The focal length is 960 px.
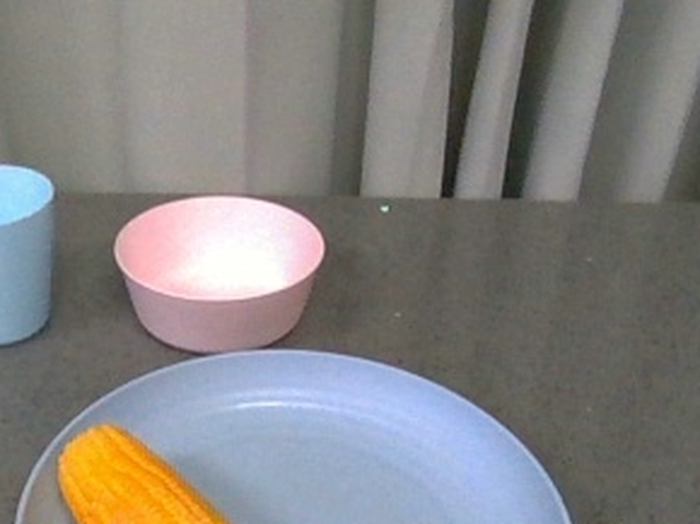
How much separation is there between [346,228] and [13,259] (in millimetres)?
255

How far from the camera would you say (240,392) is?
473 mm

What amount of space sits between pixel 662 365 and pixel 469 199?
0.721ft

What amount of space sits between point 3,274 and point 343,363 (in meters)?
0.19

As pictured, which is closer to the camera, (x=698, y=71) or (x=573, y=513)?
(x=573, y=513)

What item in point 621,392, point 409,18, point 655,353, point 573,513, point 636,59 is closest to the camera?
point 573,513

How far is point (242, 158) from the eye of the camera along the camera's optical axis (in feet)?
2.25

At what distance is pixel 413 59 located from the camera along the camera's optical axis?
0.67 meters

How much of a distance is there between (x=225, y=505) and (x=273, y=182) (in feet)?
1.12

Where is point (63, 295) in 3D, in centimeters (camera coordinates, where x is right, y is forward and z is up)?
(-17.5, 57.1, -2.0)

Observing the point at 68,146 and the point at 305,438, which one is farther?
the point at 68,146

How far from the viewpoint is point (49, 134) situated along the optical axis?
2.307 feet

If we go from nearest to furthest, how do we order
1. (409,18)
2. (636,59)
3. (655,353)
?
(655,353)
(409,18)
(636,59)

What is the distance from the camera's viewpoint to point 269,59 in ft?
2.17

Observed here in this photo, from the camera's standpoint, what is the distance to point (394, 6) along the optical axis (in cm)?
65.4

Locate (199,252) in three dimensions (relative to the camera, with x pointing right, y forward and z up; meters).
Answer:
(-0.094, 0.591, 0.006)

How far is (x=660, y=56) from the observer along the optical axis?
0.70 m

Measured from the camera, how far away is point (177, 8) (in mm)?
635

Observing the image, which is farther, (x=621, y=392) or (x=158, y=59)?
(x=158, y=59)

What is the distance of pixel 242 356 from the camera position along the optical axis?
0.48 m

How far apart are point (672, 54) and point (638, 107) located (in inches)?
1.66

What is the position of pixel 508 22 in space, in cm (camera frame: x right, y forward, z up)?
(10.0, 65.9, 15.4)

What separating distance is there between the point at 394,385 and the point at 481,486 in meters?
0.07
